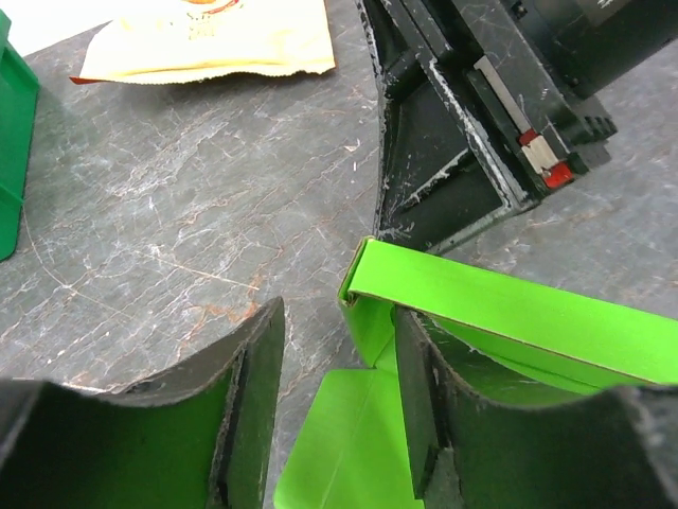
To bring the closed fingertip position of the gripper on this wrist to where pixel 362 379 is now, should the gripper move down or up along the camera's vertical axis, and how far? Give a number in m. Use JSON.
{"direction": "down", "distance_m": 0.039}

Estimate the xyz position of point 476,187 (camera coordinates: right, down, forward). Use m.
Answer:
(0.045, -0.023, 0.142)

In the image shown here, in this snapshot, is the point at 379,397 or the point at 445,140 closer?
the point at 445,140

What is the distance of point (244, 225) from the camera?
0.261 metres

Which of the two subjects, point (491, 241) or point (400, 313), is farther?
point (491, 241)

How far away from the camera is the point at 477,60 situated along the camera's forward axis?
0.431ft

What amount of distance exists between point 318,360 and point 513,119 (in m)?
0.140

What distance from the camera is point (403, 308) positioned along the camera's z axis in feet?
0.438

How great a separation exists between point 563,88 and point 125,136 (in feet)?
1.050

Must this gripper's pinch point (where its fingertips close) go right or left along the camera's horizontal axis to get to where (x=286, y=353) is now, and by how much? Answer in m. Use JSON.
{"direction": "left", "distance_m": 0.028}

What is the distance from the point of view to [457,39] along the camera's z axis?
0.419 feet

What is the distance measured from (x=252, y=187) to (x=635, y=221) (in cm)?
22.6

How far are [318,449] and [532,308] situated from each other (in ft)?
0.378

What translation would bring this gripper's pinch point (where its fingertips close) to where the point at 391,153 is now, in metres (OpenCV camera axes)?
(0.020, -0.059, 0.012)

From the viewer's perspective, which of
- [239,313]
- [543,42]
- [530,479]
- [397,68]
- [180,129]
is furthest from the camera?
[180,129]

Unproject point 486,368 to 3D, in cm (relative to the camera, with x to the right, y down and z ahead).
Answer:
(2.9, 2.4, 8.6)

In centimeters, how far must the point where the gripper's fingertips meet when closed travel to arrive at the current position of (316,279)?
8.4

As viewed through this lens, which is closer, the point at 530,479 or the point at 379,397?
the point at 530,479

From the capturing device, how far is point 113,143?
324 mm

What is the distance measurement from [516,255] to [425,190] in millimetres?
95

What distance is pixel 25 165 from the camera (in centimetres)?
32.0

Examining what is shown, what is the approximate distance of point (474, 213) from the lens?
0.144m

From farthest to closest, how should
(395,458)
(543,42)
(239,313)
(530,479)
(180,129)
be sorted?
(180,129), (239,313), (395,458), (543,42), (530,479)

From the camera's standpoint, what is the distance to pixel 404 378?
0.429ft

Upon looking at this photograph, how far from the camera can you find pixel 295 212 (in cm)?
26.0

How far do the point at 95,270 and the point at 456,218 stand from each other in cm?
22.6

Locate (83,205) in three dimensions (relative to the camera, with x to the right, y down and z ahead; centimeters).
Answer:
(-18.6, -3.6, 29.2)
